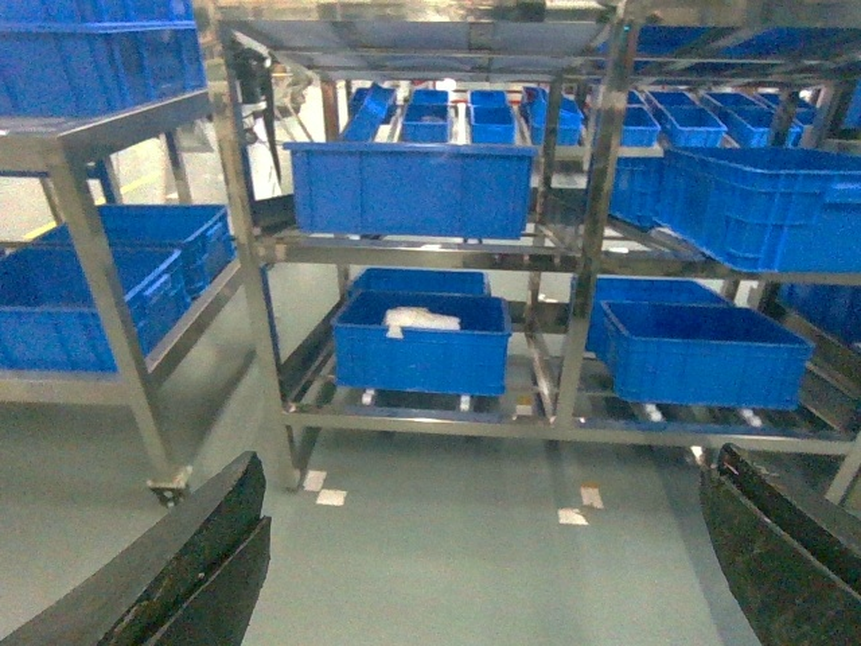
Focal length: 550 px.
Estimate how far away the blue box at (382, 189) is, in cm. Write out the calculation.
True size ≈ 44.6 cm
Edges: (295, 188), (529, 192)
Apparent size = √((529 - 295)² + (192 - 188)²) = 234 px
Distance from the camera = focal length · true size / apparent size = 550 · 44.6 / 234 = 104.8 cm
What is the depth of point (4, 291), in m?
1.33
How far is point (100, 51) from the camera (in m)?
1.07
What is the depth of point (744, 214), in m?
0.87
